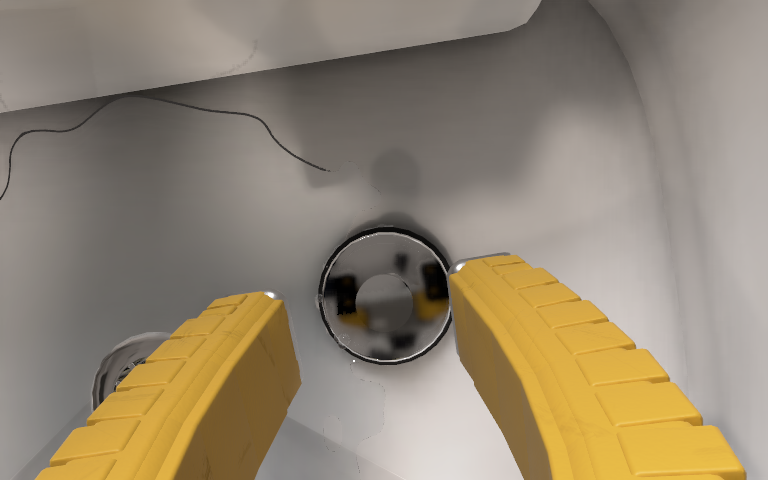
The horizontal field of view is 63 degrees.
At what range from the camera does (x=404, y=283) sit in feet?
0.714

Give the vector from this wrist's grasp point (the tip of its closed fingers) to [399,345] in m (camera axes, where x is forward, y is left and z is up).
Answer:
(0.072, -0.009, -0.017)

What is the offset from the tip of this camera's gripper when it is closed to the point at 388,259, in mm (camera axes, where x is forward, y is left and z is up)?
(72, -5, 16)

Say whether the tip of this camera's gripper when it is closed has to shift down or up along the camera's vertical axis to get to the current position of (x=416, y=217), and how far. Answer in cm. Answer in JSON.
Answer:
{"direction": "up", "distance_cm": 3.2}

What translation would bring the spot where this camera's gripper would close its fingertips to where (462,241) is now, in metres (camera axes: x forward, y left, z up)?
(0.080, -0.034, 0.023)

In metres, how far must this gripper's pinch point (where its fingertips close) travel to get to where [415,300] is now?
0.073

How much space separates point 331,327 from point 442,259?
1.97 inches

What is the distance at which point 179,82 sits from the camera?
226 mm

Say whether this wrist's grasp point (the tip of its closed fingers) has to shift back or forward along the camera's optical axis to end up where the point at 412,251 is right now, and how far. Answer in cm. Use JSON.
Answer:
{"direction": "forward", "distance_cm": 7.2}

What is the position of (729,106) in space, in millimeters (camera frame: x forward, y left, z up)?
(198, -109, 42)

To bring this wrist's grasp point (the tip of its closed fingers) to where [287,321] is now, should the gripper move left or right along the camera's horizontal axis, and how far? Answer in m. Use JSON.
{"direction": "left", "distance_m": 0.022}

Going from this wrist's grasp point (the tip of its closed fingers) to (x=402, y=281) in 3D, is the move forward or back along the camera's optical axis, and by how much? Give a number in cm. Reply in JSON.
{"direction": "forward", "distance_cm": 5.1}

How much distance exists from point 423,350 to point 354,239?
0.164 feet

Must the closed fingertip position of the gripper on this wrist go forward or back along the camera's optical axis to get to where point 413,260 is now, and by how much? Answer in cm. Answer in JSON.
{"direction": "forward", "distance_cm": 7.2}

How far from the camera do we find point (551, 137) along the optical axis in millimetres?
244

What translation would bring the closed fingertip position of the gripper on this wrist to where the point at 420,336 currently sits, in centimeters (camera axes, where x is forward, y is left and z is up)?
(7.2, -1.7, -1.3)

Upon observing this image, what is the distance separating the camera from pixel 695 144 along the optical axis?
8.80 inches

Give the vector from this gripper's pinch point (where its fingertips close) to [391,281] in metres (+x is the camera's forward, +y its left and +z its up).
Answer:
(0.051, -0.005, 0.009)

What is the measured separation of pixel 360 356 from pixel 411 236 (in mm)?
51

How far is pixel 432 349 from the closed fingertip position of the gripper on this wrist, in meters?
0.086
